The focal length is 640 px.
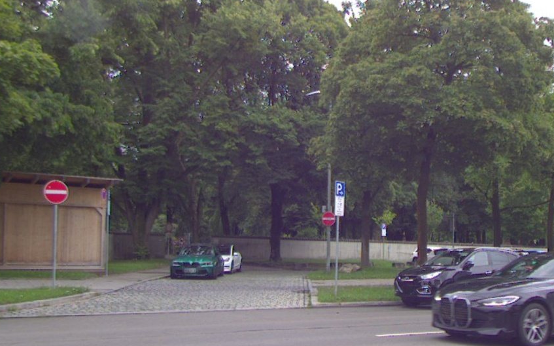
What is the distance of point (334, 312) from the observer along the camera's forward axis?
14465 mm

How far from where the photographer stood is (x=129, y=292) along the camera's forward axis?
1797 centimetres

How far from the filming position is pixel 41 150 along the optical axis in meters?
22.7

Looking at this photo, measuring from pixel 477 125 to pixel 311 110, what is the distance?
17186 mm

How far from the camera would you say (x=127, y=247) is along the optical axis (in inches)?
1749

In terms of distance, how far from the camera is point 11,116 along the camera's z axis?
60.8ft

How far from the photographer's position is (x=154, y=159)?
3773cm

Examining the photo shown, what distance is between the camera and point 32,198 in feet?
89.6

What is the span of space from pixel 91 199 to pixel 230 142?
982 centimetres

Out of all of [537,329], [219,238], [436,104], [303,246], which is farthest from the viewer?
[303,246]

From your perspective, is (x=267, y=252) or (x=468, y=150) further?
(x=267, y=252)

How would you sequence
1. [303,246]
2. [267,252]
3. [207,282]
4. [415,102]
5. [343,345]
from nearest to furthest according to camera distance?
[343,345]
[415,102]
[207,282]
[267,252]
[303,246]

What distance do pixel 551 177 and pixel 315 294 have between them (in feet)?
62.0

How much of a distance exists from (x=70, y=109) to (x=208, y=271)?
898cm

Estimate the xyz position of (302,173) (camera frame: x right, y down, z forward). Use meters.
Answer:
(1.70, 0.05, 42.51)

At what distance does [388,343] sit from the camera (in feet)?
30.2

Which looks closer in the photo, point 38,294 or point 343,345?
point 343,345

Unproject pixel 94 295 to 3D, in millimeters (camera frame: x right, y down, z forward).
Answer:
(-4758, 3096, 16895)

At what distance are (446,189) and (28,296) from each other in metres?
65.3

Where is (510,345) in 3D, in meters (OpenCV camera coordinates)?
(3.43, 2.43, 9.12)

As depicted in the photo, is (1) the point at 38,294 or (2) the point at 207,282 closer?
(1) the point at 38,294

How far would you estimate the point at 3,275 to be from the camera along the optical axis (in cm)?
2123

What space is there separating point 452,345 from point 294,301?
8.13 m
